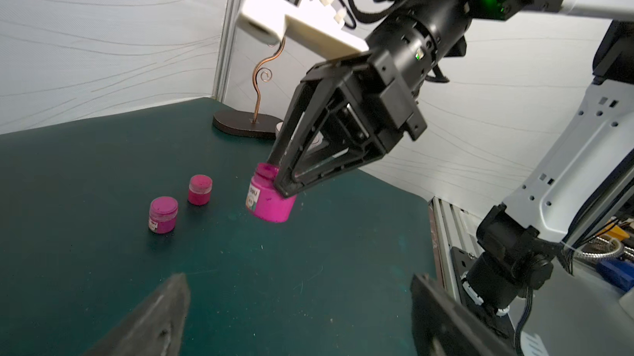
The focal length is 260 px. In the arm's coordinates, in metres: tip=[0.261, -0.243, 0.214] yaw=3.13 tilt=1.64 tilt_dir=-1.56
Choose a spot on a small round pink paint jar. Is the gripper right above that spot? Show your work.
Small round pink paint jar: at (270, 204)
Where the gripper would land: below the image
Error right in the image ≈ -0.014 m
Error up in the image ≈ 0.084 m
Image right, in the arm's axes = (cos(yaw), sin(yaw)) = (cos(3.13), sin(3.13)) = (-1.000, 0.012)
Image up, in the arm's axes = (-sin(yaw), cos(yaw)) = (-0.012, -1.000)
Move = error right · image right + error up · image up = -0.014 · (-1.000, 0.012) + 0.084 · (-0.012, -1.000) = (0.013, -0.084) m
New position = tip + move = (0.261, -0.243) + (0.013, -0.084) = (0.274, -0.327) m
Length of the move = √(0.013² + (-0.084)²) = 0.085 m
Lined up (within 0.02 m)? 0.085 ≥ 0.02, so no
